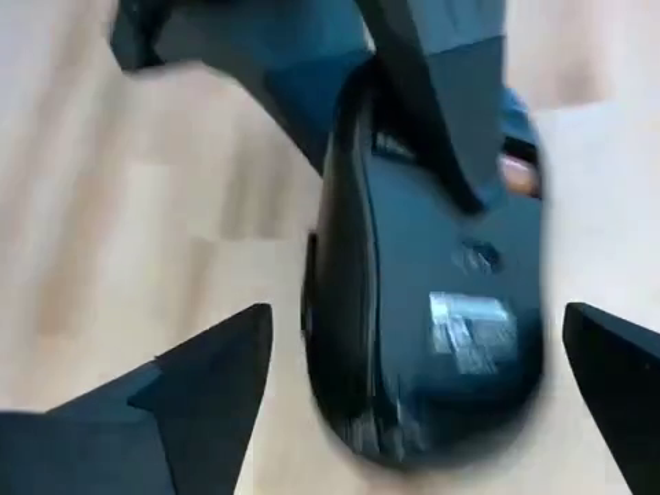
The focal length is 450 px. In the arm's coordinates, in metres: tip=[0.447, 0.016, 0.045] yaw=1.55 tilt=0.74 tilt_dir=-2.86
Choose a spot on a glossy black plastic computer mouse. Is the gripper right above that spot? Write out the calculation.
Glossy black plastic computer mouse: at (422, 322)
Spot straight below the gripper: (429, 325)
Offset right in the picture ~ 0.002 m
Offset up in the picture ~ -0.002 m
Picture right, in the arm's axes = (cos(yaw), sin(yaw)) = (cos(1.55), sin(1.55)) = (0.021, 1.000)
Picture up, in the arm's axes = (-sin(yaw), cos(yaw)) = (-1.000, 0.021)
Move = offset right * picture right + offset up * picture up = 0.002 * (0.021, 1.000) + (-0.002) * (-1.000, 0.021) = (0.002, 0.002) m
New position = tip + move = (0.447, 0.016) + (0.002, 0.002) = (0.449, 0.018) m
Length of the move = sqrt(0.002**2 + 0.002**2) = 0.003 m
Lined up (within 0.02 m)? 0.003 < 0.02, so yes
